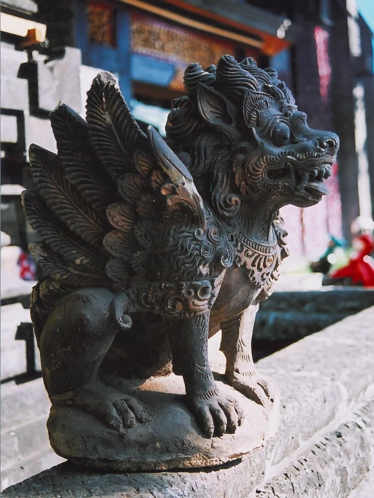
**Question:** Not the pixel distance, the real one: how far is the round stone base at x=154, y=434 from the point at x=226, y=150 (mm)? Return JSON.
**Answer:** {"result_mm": 322}

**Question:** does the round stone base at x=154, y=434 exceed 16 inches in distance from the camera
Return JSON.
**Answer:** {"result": true}

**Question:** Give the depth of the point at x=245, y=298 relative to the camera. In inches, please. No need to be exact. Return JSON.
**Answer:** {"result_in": 41}

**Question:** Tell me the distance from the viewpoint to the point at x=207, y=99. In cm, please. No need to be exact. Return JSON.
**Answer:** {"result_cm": 99}

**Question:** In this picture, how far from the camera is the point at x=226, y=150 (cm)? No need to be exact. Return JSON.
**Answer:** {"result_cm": 99}

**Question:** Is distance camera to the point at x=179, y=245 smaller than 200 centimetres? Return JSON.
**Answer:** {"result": true}

